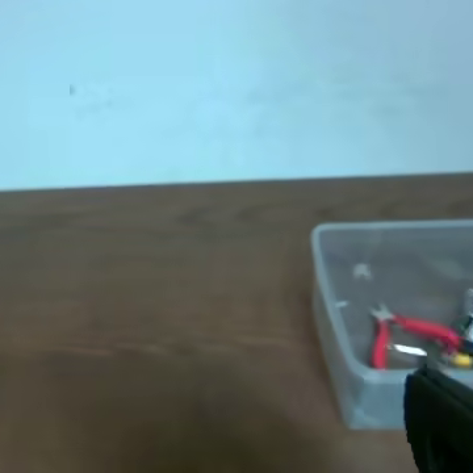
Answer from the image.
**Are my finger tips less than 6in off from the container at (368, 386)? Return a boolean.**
false

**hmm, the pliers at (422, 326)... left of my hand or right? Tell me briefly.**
Hmm, right.

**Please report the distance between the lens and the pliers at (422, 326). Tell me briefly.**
16.6in from the camera.

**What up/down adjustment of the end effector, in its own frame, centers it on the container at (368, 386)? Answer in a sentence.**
You'd move 6.6in down.

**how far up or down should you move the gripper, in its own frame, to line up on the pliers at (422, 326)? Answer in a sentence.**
It's 7.6in down in the gripper's frame.

